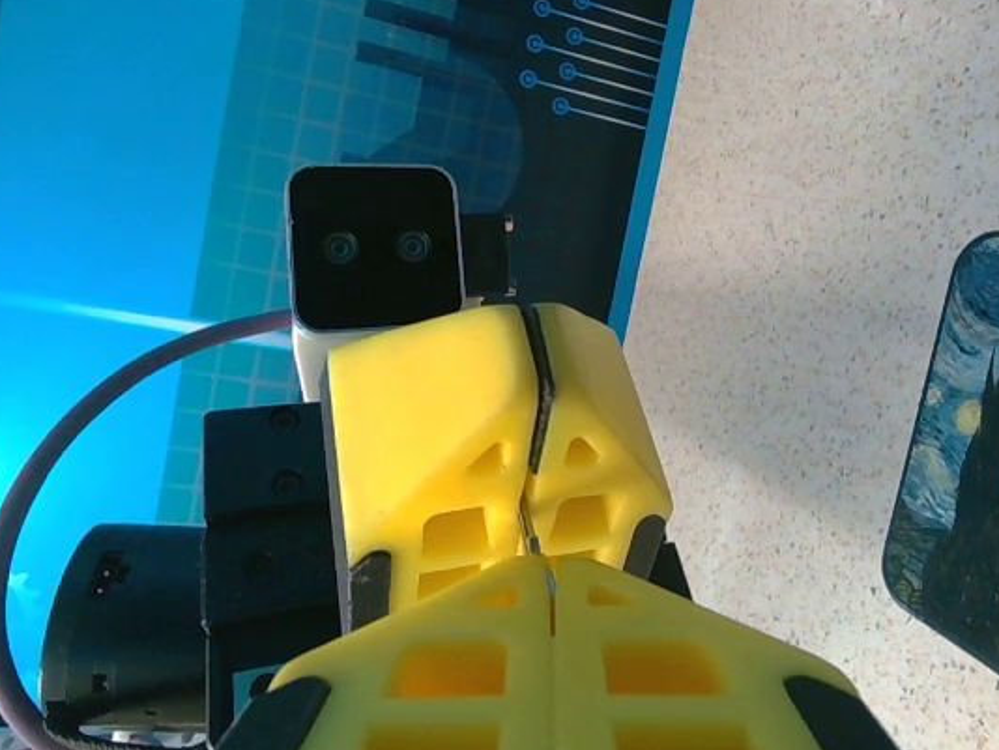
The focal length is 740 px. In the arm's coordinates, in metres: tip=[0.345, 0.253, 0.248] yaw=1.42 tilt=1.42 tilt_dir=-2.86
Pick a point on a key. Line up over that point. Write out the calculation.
Key: pixel (532, 528)
Where the gripper would land: right of the image
Error right in the image ≈ -0.009 m
Error up in the image ≈ 0.012 m
Image right, in the arm's axes = (cos(yaw), sin(yaw)) = (cos(1.42), sin(1.42)) = (0.150, 0.989)
Image up, in the arm's axes = (-sin(yaw), cos(yaw)) = (-0.989, 0.150)
Move = error right × image right + error up × image up = -0.009 × (0.150, 0.989) + 0.012 × (-0.989, 0.150) = (-0.013, -0.007) m
Goal = tip + move = (0.345, 0.253) + (-0.013, -0.007) = (0.332, 0.246) m
Distance to move = √((-0.013)² + (-0.007)²) = 0.015 m
Lined up already (within 0.02 m)? 0.015 < 0.02, so yes
